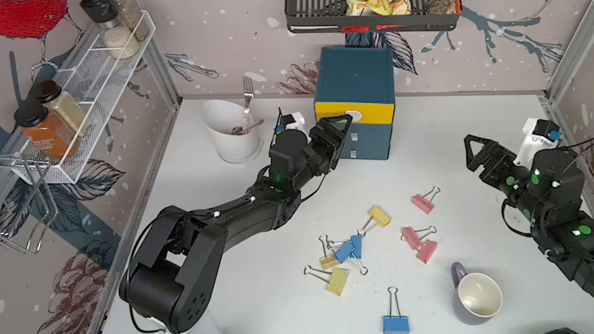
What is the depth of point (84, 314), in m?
0.856
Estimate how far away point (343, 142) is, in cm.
78.6
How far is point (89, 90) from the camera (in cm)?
81.1
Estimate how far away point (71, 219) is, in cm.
83.1
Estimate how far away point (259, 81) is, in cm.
123.8
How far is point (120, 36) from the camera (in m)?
0.848
